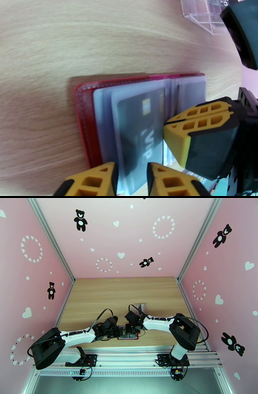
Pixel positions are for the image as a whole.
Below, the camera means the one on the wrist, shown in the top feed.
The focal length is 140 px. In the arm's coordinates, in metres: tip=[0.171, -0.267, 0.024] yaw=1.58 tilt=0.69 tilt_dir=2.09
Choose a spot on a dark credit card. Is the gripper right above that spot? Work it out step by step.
Dark credit card: at (139, 129)
Where the gripper would land: (126, 162)
Offset right in the picture ≈ 0.011 m
Offset up in the picture ≈ 0.025 m
Picture right, in the arm's axes = (cos(yaw), sin(yaw)) = (cos(1.58), sin(1.58)) = (-0.009, 1.000)
Picture up, in the arm's axes = (-sin(yaw), cos(yaw)) = (-1.000, -0.009)
Move = offset right · picture right + offset up · picture up = 0.011 · (-0.009, 1.000) + 0.025 · (-1.000, -0.009) = (-0.025, 0.011) m
Target = tip + move = (0.171, -0.267) + (-0.025, 0.011) = (0.146, -0.256) m
Distance to move = √((-0.025)² + 0.011²) = 0.027 m
Lined up (within 0.02 m)? 0.027 ≥ 0.02, so no
